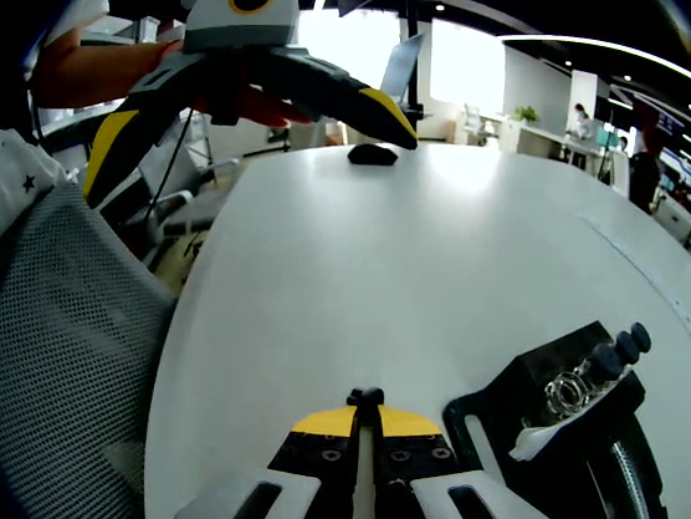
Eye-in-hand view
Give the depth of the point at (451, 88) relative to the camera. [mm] about 3704 mm
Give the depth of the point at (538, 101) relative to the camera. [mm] about 3570 mm
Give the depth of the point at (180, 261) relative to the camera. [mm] about 1506 mm
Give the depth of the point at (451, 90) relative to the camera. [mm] about 3716 mm
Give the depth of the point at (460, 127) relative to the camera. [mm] about 3923 mm
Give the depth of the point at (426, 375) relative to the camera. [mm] about 137 mm
